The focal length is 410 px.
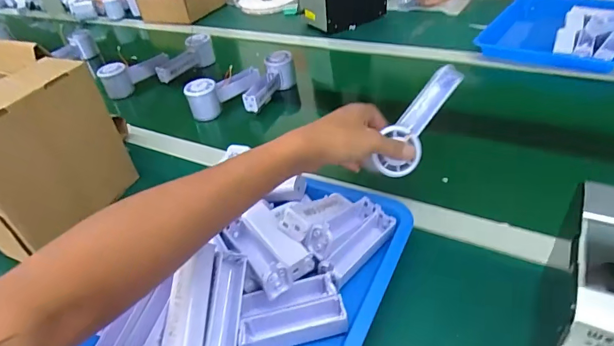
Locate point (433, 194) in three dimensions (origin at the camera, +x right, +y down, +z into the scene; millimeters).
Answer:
(334, 56, 1087)

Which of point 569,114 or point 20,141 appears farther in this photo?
point 569,114

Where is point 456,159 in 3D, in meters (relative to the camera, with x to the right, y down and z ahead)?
(0.387, -0.034, 1.069)

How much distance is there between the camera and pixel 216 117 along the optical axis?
78.2 centimetres

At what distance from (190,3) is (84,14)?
512 millimetres

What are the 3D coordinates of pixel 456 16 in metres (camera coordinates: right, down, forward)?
(0.384, -0.400, 1.056)

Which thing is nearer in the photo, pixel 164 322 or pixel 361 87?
pixel 164 322

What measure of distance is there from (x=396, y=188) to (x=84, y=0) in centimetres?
126.8

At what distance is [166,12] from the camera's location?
1.265m

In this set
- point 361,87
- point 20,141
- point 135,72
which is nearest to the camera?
point 20,141

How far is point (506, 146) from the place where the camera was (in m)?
0.986

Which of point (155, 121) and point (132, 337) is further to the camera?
point (155, 121)

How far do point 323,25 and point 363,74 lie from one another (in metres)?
0.223

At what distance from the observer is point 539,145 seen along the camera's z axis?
0.940m

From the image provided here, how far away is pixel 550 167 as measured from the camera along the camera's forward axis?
3.022 ft

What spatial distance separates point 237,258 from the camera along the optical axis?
0.404m

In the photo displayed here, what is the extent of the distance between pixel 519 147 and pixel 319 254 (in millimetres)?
742

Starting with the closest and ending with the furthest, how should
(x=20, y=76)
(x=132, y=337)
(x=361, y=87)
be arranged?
(x=132, y=337) → (x=20, y=76) → (x=361, y=87)

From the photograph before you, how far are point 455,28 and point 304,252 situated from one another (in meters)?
0.822

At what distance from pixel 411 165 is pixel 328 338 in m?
0.211

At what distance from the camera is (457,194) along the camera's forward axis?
1.063 metres

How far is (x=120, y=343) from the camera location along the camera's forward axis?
13.78 inches

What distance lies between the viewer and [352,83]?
3.887 ft
